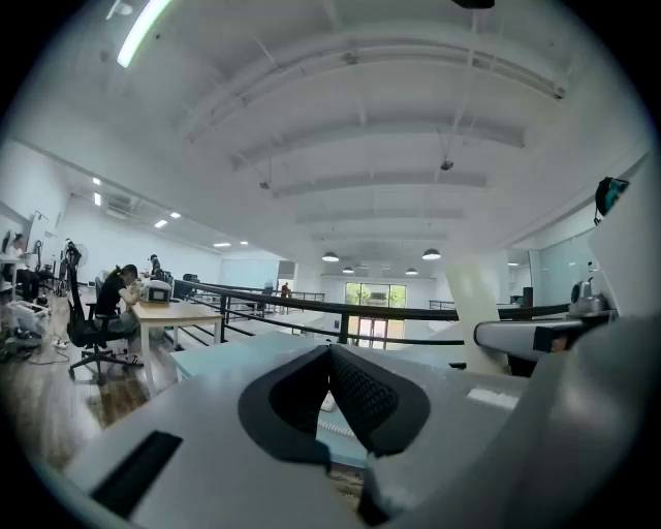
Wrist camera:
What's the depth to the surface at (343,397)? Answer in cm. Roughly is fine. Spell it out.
Eight centimetres.
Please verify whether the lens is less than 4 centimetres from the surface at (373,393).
No.
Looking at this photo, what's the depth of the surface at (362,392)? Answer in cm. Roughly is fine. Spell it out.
Seven centimetres.
